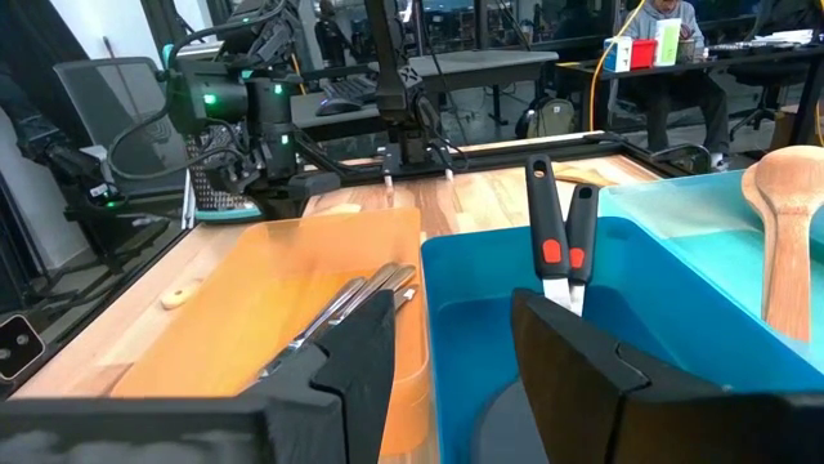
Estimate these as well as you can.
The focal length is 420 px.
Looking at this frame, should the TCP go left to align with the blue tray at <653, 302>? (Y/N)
N
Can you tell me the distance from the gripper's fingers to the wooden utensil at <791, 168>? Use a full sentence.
The separation between the fingertips and the wooden utensil at <791, 168> measures 39.9 cm.
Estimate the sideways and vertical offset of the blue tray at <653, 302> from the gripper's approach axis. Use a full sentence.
The sideways and vertical offset from the gripper's axis to the blue tray at <653, 302> is 17.2 cm to the right and 10.9 cm down.
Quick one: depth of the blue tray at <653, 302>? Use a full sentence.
The distance from the camera to the blue tray at <653, 302> is 32.6 cm.
